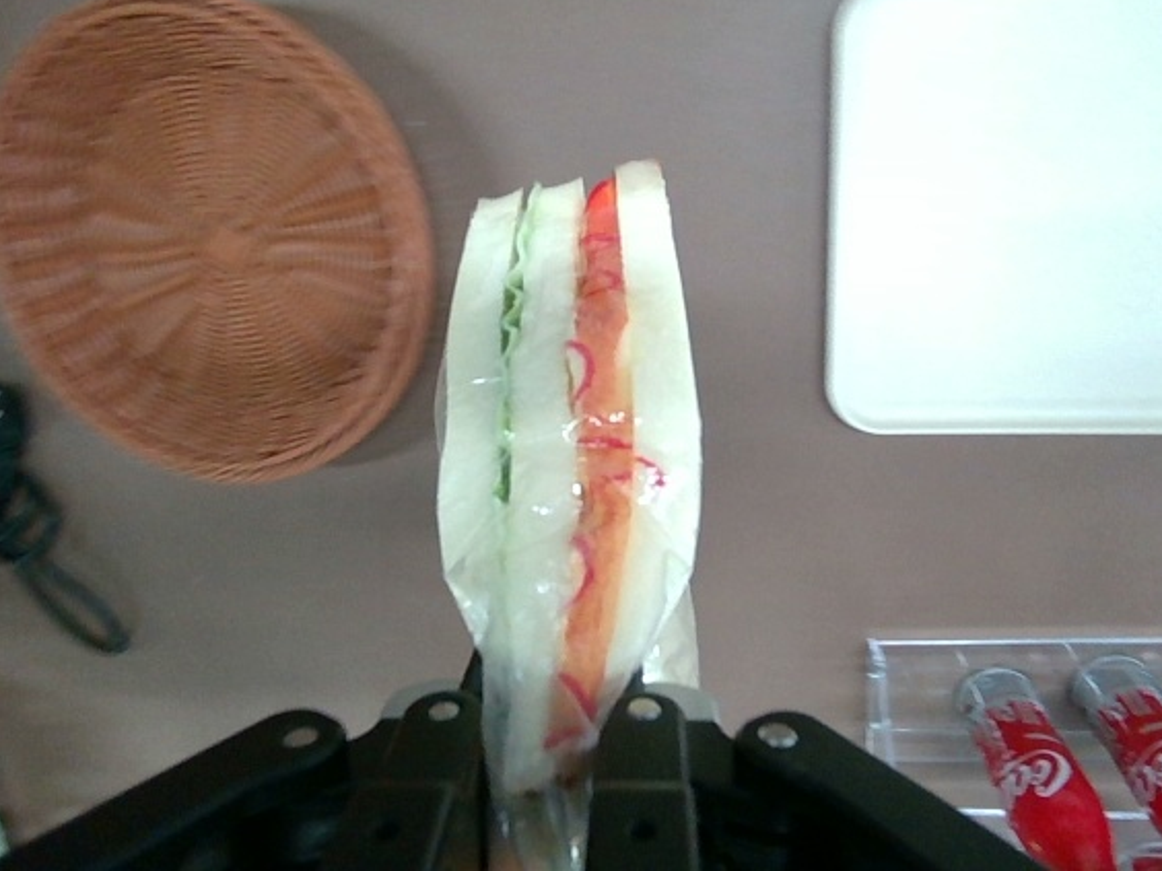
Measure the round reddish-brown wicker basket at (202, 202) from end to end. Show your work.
Physical span ≈ 28.6 cm
Edge pixels: (92, 2), (322, 461)
Span in the image = sqrt((322 - 92)^2 + (461 - 2)^2) = 513 px
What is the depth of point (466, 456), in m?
0.138
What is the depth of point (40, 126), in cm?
48.2
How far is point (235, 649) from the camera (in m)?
0.622
